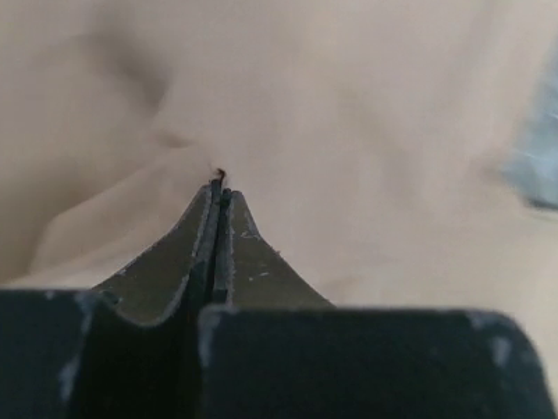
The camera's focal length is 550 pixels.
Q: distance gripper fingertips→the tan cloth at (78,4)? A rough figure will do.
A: 10 centimetres
